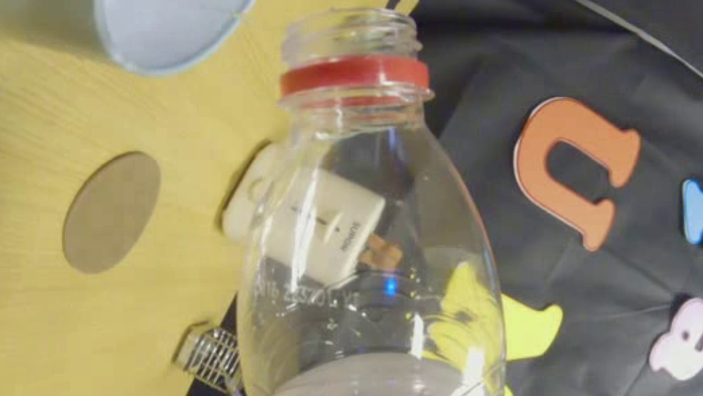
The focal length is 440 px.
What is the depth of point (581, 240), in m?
0.943
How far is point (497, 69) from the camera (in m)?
0.893
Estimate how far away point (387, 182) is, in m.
0.089
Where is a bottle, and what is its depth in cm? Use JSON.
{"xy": [368, 318], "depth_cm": 8.7}
